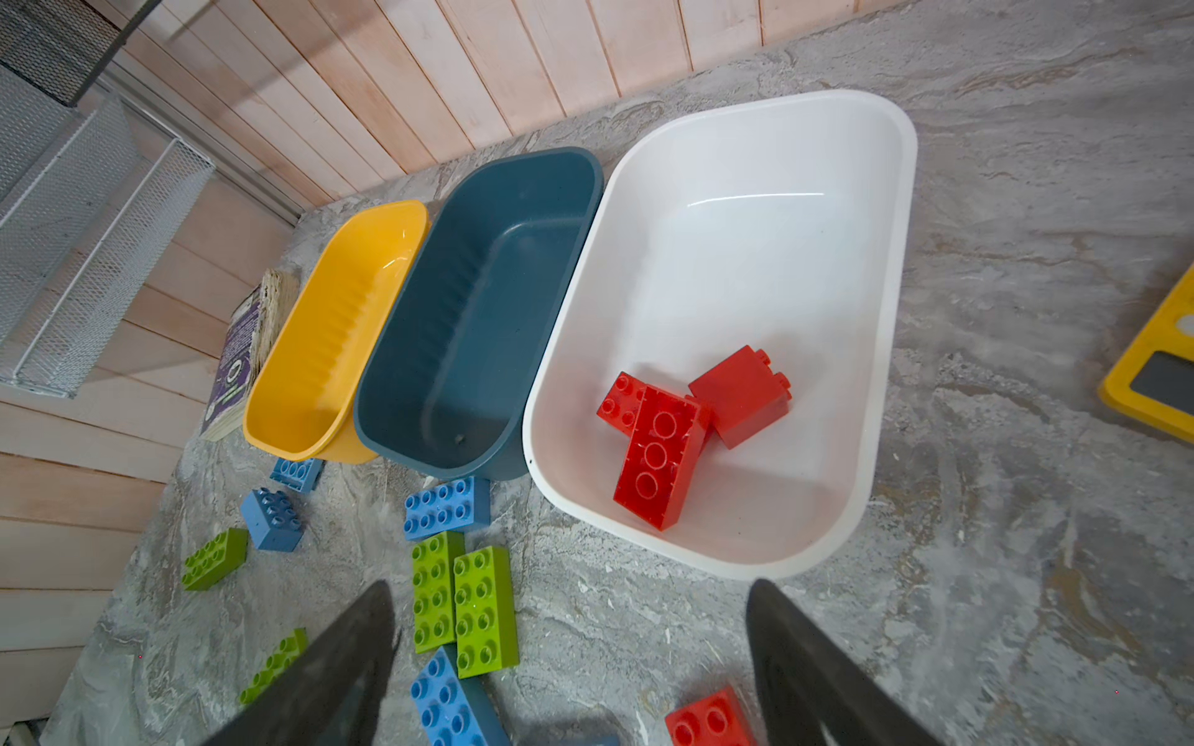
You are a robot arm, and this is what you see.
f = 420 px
[request] To tow the smaller red lego at (740, 390) over to the blue brick at (449, 506), which way should the robot drag it, left or right?
[reply] left
[request] After img = np.fliplr(img), which side of the smaller red lego at (740, 390) is the blue brick at (449, 506) on, right or left?
[reply] right
[request] If y coordinates were measured upward from the bottom edge of the photo, which of the blue brick at (449, 506) or the smaller red lego at (740, 390) would have the larger y?
[reply] the smaller red lego
